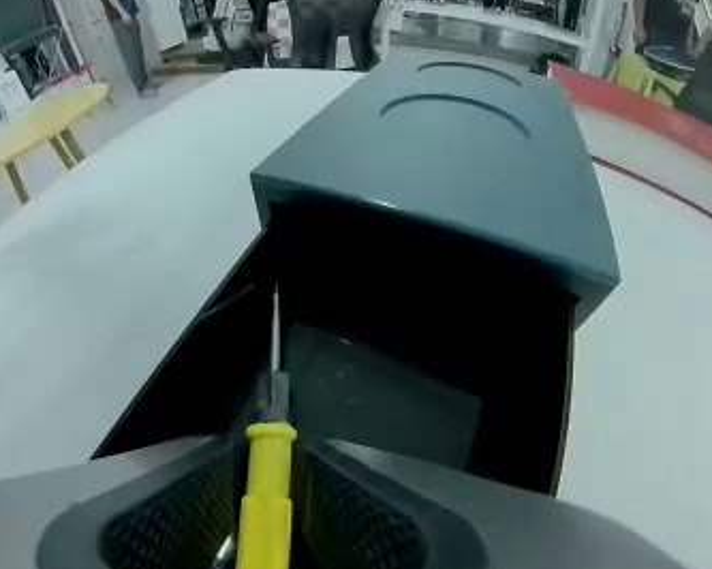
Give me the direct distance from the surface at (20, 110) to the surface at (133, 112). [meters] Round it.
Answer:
1.80
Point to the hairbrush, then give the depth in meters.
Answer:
Not in this picture.
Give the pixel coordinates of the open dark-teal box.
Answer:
(439, 208)
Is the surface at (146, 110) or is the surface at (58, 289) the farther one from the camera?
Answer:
surface at (146, 110)
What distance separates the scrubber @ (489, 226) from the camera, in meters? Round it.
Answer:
Scrubber not visible.
